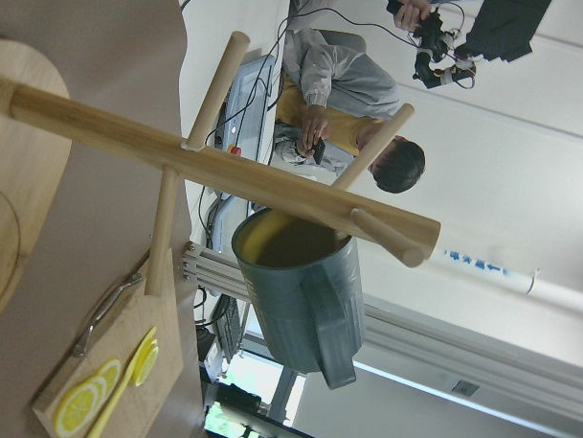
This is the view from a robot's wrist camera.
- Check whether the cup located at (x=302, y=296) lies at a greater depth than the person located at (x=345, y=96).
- No
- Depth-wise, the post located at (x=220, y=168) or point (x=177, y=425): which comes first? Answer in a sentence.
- Comparing the post located at (x=220, y=168) and point (x=177, y=425), the smaller distance from the camera belongs to the post located at (x=220, y=168).
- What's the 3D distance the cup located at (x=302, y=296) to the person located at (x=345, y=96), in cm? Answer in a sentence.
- The segment joining the cup located at (x=302, y=296) and the person located at (x=345, y=96) has a length of 156.9 cm.
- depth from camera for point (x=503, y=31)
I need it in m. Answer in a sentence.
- Relative to the camera, point (x=503, y=31) sits at a depth of 0.905 m.
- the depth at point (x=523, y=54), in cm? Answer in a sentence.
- Relative to the camera, point (x=523, y=54) sits at a depth of 91.5 cm.
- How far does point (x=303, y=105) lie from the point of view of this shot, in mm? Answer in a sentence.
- Point (x=303, y=105) sits 1774 mm from the camera.
